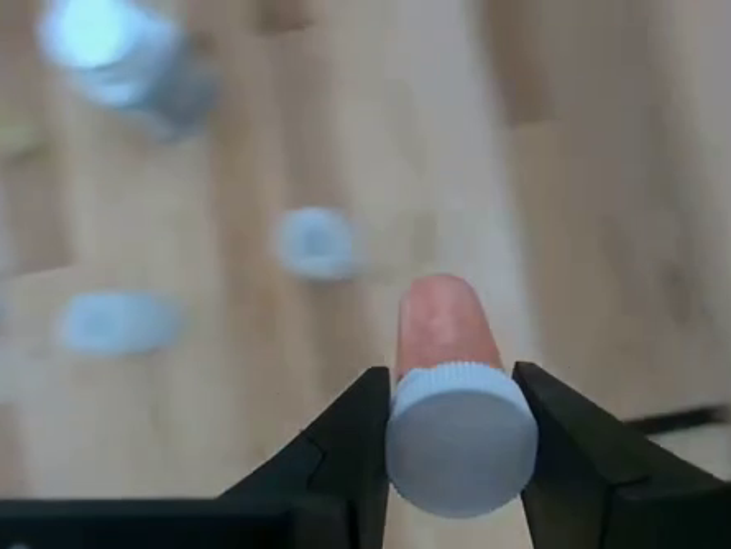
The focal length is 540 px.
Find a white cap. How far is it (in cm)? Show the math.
Pixel: (462, 426)
Edges: (461, 362), (461, 516)
Apparent size = 516 − 362 = 154 px
Actual size ≈ 2.5 cm
Distance = focal length × actual size / apparent size = 540 × 2.5 / 154 = 8.8 cm
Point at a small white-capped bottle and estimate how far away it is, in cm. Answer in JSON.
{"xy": [127, 56], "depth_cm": 24.2}
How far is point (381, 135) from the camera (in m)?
0.314
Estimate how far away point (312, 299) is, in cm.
31.2
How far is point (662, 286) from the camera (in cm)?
29.9
